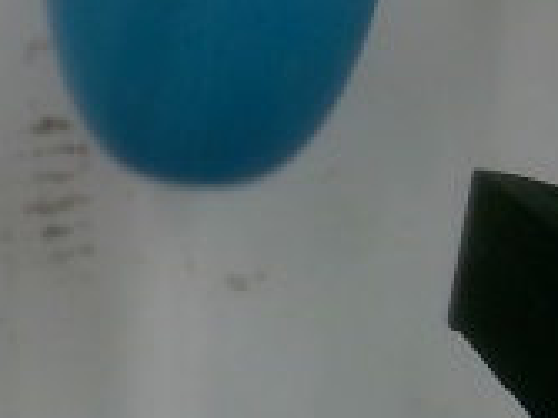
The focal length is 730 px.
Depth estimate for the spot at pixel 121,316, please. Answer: 11.9 inches.
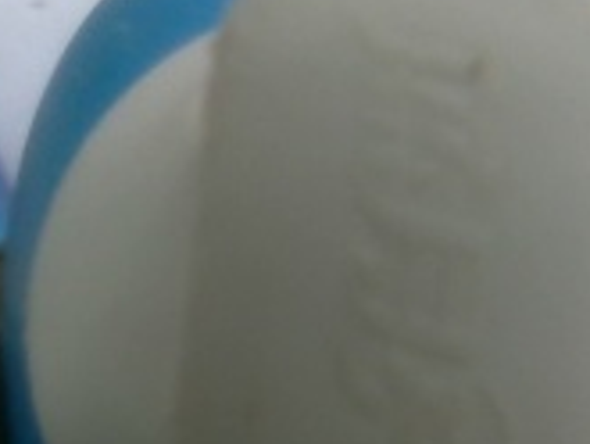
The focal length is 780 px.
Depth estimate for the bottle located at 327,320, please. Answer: 2.4 inches.
